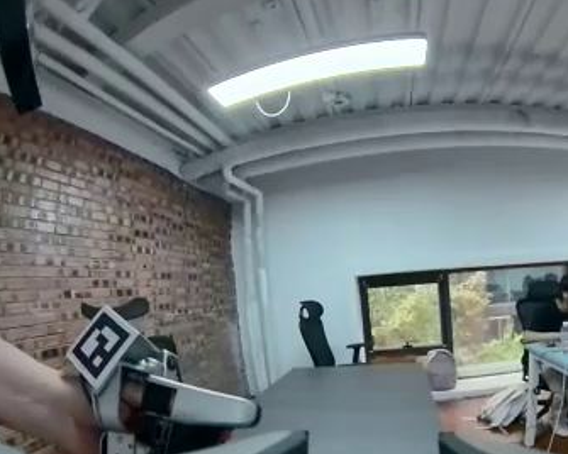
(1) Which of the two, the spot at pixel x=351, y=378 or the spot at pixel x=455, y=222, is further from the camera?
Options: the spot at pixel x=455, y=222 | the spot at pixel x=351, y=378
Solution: the spot at pixel x=455, y=222
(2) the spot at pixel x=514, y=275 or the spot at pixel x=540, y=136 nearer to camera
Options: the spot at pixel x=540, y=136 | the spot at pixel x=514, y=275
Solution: the spot at pixel x=540, y=136
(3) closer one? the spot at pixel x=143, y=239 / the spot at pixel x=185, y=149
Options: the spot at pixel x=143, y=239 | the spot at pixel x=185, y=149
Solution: the spot at pixel x=143, y=239
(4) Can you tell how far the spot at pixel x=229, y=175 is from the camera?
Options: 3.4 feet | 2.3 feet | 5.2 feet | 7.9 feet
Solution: 7.9 feet
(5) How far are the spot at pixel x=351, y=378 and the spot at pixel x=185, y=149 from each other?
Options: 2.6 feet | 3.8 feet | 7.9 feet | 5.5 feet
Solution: 7.9 feet
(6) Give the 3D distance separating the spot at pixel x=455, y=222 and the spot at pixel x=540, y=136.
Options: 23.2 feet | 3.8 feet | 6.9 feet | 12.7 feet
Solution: 3.8 feet
